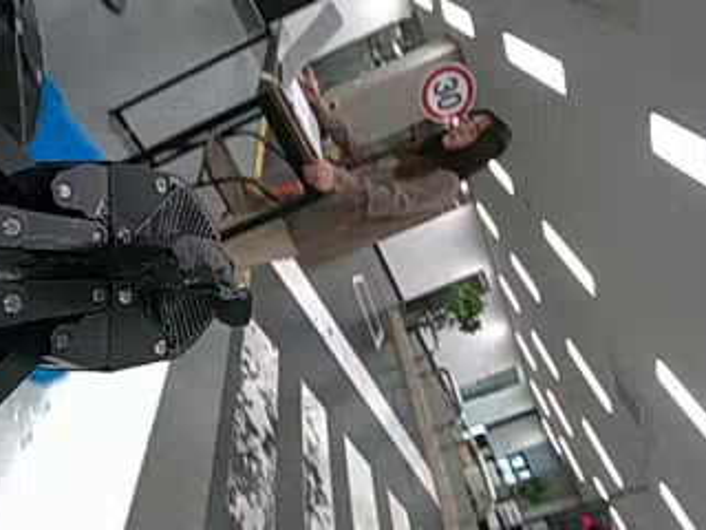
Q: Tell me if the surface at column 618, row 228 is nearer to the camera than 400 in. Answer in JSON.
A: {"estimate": true}
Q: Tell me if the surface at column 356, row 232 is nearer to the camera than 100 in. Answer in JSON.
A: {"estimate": true}
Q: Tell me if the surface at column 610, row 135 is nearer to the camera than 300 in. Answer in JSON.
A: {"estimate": true}
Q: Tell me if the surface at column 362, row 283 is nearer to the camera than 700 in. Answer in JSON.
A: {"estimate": true}
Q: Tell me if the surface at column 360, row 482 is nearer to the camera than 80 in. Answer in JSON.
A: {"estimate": false}
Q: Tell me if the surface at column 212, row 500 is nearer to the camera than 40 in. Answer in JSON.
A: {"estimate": false}
